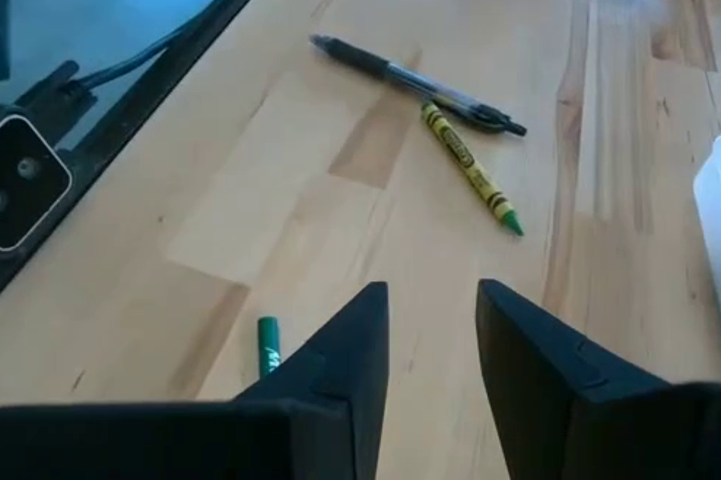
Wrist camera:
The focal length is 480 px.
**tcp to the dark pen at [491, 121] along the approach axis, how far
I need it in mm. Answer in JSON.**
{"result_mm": 167}

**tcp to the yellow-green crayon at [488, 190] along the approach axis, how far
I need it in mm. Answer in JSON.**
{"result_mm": 126}

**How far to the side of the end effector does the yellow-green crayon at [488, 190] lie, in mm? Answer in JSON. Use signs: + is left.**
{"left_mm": -40}

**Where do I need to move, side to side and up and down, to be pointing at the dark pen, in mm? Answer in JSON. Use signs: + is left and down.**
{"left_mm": -48, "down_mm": -14}

